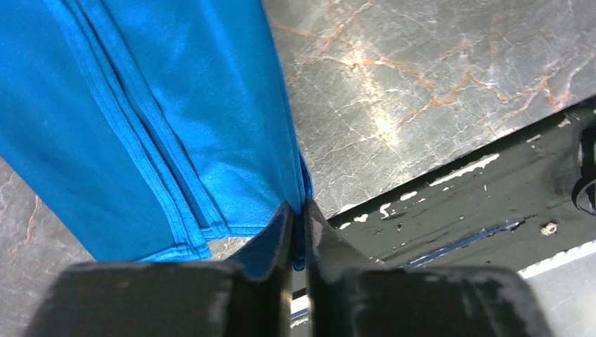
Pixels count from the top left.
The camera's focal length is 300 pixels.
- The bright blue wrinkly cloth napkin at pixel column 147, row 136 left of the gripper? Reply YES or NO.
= YES
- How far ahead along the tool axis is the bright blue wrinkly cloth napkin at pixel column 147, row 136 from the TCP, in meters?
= 0.035
